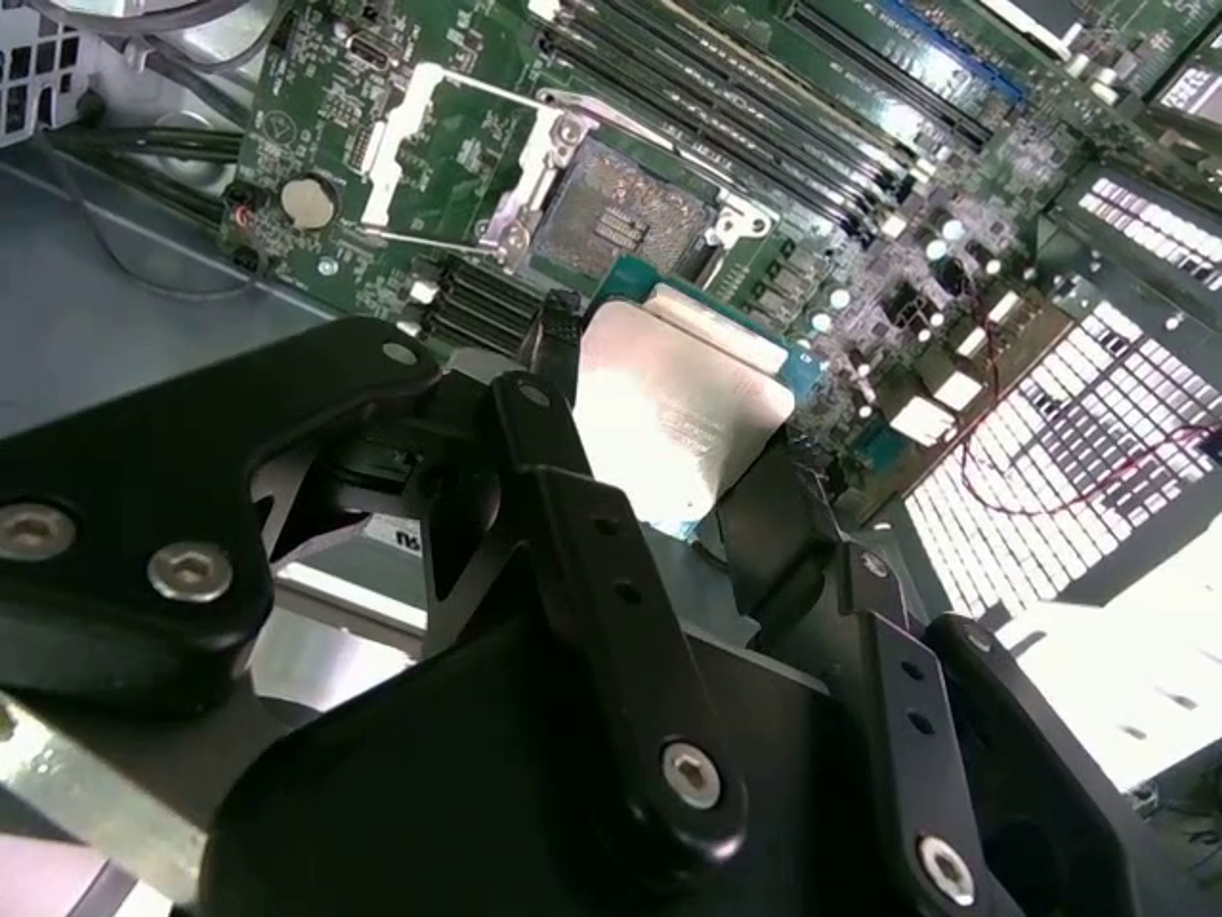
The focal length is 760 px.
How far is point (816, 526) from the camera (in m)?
0.128
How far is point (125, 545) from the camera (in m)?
0.060
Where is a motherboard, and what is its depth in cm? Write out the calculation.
Position in the image: (842, 167)
Edges: (224, 234), (1037, 234)
Apparent size = 1037 - 224 = 813 px
Physical size: about 33.0 cm
Distance from the camera = focal length * physical size / apparent size = 760 * 33.0 / 813 = 30.8 cm
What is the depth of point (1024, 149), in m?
0.284
